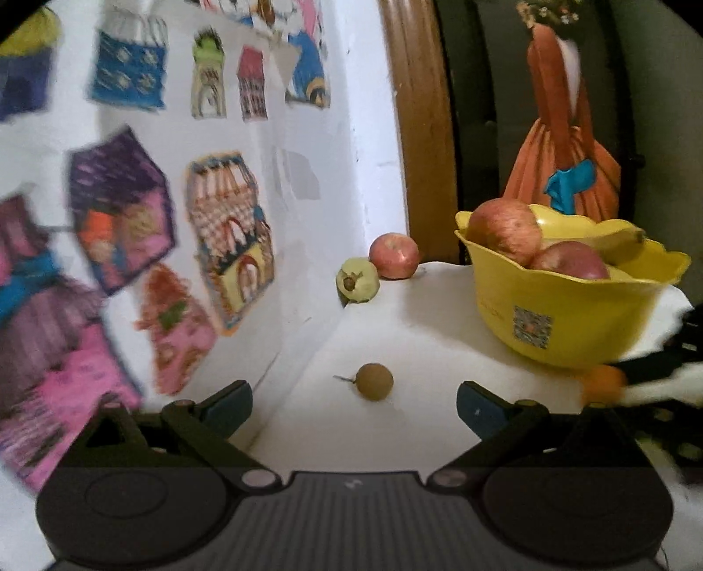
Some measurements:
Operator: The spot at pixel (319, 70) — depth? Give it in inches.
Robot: Maybe 12 in.
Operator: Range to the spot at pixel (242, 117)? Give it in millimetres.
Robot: I'd say 189 mm.
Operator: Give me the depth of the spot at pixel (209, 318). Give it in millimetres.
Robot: About 162 mm from the camera.
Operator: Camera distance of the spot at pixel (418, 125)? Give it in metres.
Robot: The camera is 0.41 m from the spot at pixel (418, 125).
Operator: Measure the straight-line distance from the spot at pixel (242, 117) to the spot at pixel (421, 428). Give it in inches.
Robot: Just about 10 in.
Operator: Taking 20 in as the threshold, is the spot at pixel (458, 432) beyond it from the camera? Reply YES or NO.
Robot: NO.
